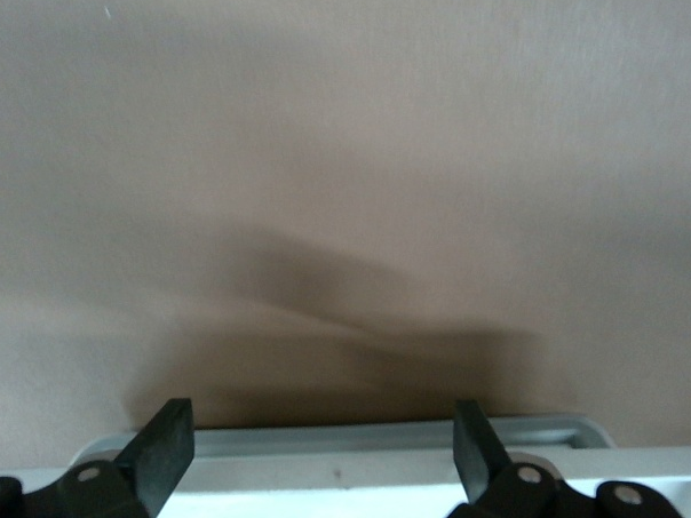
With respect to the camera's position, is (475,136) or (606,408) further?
(606,408)

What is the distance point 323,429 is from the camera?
9.75 inches

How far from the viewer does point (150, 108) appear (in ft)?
0.60

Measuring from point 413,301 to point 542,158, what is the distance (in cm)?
8.7

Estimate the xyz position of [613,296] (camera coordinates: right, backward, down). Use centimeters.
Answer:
(12.9, -21.0, 1.8)

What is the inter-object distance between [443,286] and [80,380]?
0.21m

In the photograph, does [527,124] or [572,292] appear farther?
[572,292]

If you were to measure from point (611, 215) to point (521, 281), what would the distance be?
1.91 inches

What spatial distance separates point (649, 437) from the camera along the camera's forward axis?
0.25 metres

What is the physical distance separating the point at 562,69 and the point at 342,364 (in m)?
0.17

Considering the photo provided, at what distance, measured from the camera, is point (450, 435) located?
0.24 m

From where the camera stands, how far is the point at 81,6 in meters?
0.17

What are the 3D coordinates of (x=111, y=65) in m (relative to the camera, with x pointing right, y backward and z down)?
(-0.094, -0.177, -0.078)

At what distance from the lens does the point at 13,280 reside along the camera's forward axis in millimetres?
223

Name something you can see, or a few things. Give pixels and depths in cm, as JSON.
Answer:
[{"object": "grey lip", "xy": [359, 441], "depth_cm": 23.8}]

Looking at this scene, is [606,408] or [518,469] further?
[606,408]

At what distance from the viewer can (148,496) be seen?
120mm

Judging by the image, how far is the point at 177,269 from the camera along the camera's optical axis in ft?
0.71
